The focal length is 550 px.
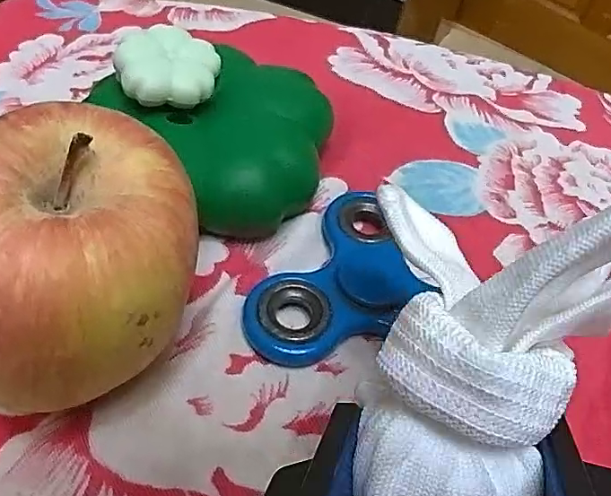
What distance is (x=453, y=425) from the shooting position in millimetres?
87

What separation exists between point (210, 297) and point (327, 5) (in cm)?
145.1

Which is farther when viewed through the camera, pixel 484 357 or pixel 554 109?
pixel 554 109

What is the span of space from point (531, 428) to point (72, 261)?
8.9 cm

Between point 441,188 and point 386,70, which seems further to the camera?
point 386,70

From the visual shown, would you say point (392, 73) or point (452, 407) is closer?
point (452, 407)

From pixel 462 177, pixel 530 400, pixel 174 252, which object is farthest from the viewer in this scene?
pixel 462 177

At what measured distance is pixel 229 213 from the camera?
0.171 metres

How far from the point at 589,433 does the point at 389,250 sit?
3.36 inches

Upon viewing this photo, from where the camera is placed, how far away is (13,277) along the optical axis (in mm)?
95

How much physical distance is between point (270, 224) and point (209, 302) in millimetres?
32

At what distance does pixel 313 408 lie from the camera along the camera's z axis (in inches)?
5.66

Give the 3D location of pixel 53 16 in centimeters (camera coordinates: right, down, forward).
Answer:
(-15.2, -12.9, 27.5)

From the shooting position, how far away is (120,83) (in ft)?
0.567

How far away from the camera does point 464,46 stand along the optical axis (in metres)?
1.487

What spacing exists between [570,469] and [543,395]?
0.015m

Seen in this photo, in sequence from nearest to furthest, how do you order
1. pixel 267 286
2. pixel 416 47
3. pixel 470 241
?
1. pixel 267 286
2. pixel 470 241
3. pixel 416 47

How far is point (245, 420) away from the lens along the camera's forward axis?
0.139m

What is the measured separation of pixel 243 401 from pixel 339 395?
0.026 m

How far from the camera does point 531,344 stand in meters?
0.089

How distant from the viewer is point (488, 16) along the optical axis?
58.93 inches

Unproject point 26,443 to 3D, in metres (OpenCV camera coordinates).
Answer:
(-0.077, 0.049, 0.128)

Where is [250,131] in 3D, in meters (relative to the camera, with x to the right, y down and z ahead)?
(-0.019, -0.038, 0.179)
